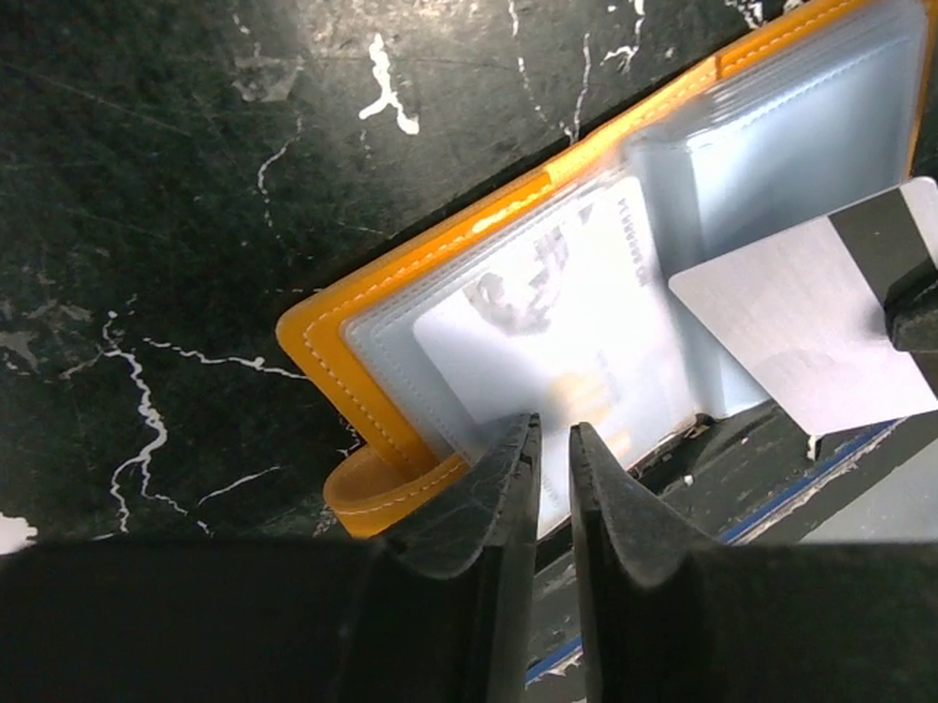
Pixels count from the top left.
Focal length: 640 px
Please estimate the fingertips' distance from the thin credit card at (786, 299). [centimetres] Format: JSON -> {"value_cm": 6.2}
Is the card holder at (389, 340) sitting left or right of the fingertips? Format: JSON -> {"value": "left"}
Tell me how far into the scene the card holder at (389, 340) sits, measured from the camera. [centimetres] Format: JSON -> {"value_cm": 11.8}
